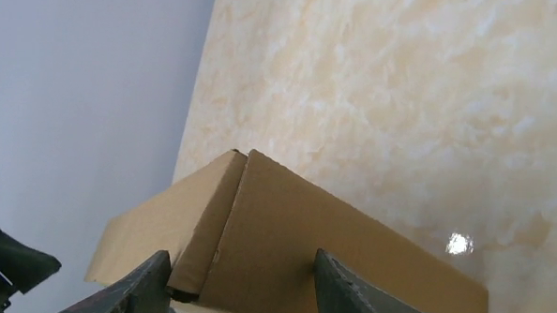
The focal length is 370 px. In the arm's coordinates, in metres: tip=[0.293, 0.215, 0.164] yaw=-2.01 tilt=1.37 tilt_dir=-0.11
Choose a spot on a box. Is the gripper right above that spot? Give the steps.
Box: at (243, 225)
Going straight down, the gripper lands at: (247, 260)
Offset right in the image ≈ 0.010 m
Offset up in the image ≈ 0.011 m
Image right, in the arm's axes = (cos(yaw), sin(yaw)) = (cos(-2.01), sin(-2.01)) = (-0.425, -0.905)
Image up, in the arm's axes = (-sin(yaw), cos(yaw)) = (0.905, -0.425)
Move = offset right × image right + offset up × image up = 0.010 × (-0.425, -0.905) + 0.011 × (0.905, -0.425) = (0.006, -0.014) m
Goal = tip + move = (0.293, 0.215) + (0.006, -0.014) = (0.299, 0.201) m
Length of the move = √(0.006² + (-0.014)²) = 0.015 m
Lined up (within 0.02 m)? 0.015 < 0.02, so yes
